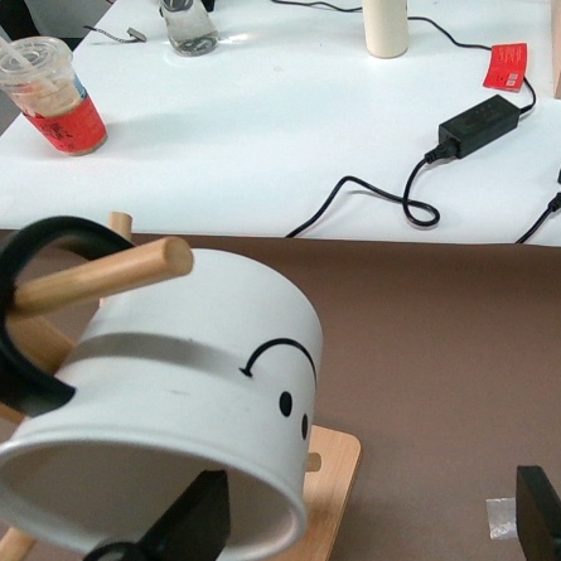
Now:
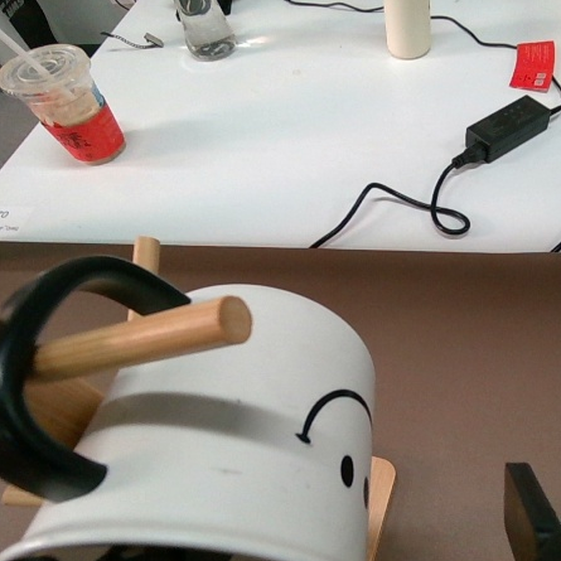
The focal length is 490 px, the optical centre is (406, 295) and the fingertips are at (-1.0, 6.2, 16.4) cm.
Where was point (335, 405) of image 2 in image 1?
[278, 350]
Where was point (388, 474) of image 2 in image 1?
[354, 448]
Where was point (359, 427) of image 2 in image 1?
[301, 372]
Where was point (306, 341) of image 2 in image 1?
[254, 295]
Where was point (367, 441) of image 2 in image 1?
[309, 386]
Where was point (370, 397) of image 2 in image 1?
[314, 351]
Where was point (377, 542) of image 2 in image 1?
[342, 510]
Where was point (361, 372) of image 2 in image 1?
[306, 328]
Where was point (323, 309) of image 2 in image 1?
[272, 272]
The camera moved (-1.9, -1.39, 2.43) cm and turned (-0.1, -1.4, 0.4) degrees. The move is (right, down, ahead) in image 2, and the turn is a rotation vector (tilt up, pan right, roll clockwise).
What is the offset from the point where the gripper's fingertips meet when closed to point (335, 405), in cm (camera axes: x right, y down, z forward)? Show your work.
In image 1: (278, 350)
Lens distortion: small
Without the rotation = (278, 350) rotated by (0.1, 1.4, -0.4) degrees = (291, 350)
Parallax in y = 350 - 405 = -55 px
Pixels from centre = 350 - 295 = 55 px
Depth = (focal length × move down - pixels from centre × move ahead) / parallax = (490 × (-1.39) - 55 × 2.43) / (-55) = (-681.1 - 133.65) / (-55) = -814.75 / (-55) = 14.8 cm
Right of the camera = (x - centre x) × depth / focal length = (335 - 406) × 14.8 / 490 = -2.1 cm
Down from the camera = (y - centre y) × depth / focal length = (405 - 295) × 14.8 / 490 = 3.3 cm
From the fingertips = (right, down, depth) - fingertips = (-2.1, 3.3, 14.8) - (-1.0, 6.2, 16.4) = (-1.1, -2.9, -1.6) cm
Between the fingers? no
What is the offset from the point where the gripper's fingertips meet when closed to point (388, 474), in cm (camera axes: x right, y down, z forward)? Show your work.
In image 1: (354, 448)
Lens distortion: small
Without the rotation = (354, 448) rotated by (0.1, 1.4, -0.4) degrees = (367, 447)
Parallax in y = 447 - 474 = -27 px
Pixels from centre = 447 - 295 = 152 px
Depth = (focal length × move down - pixels from centre × move ahead) / parallax = (490 × (-1.39) - 152 × 2.43) / (-27) = (-681.1 - 369.36) / (-27) = -1050.46 / (-27) = 38.9 cm
Right of the camera = (x - centre x) × depth / focal length = (388 - 406) × 38.9 / 490 = -1.4 cm
Down from the camera = (y - centre y) × depth / focal length = (474 - 295) × 38.9 / 490 = 14.2 cm
From the fingertips = (right, down, depth) - fingertips = (-1.4, 14.2, 38.9) - (-1.0, 6.2, 16.4) = (-0.4, 8.0, 22.5) cm
Between the fingers? no
